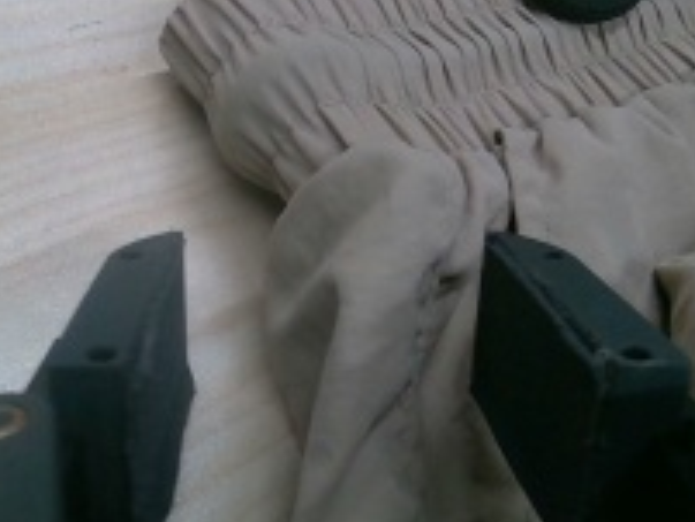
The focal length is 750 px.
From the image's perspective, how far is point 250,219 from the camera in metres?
0.118

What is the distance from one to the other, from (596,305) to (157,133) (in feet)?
0.260

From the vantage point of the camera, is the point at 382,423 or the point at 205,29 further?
the point at 205,29

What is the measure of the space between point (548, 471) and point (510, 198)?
0.213ft

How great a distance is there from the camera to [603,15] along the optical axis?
185 mm

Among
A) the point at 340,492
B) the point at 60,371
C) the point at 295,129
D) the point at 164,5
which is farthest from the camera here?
the point at 164,5

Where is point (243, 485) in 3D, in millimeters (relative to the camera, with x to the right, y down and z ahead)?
(-15, 33, 108)

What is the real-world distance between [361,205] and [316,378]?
2.5 centimetres

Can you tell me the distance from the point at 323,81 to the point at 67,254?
5.1 cm

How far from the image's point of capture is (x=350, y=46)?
13.6cm

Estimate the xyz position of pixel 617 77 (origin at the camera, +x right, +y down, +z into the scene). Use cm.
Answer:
(6.3, -4.3, 18.3)

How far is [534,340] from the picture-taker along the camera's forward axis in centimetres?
8.3

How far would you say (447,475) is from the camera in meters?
0.095

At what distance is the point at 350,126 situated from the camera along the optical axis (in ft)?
0.404

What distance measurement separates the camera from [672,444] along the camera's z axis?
0.073m

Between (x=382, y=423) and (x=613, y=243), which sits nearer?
(x=382, y=423)

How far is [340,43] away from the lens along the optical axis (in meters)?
0.135

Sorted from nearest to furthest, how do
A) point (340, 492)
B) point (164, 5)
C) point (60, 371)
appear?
1. point (60, 371)
2. point (340, 492)
3. point (164, 5)

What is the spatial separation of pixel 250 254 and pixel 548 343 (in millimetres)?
51

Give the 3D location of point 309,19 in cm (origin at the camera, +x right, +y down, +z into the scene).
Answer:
(-0.7, -4.5, 13.9)

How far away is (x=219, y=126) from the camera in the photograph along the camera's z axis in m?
0.115

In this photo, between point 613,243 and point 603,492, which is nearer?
point 603,492
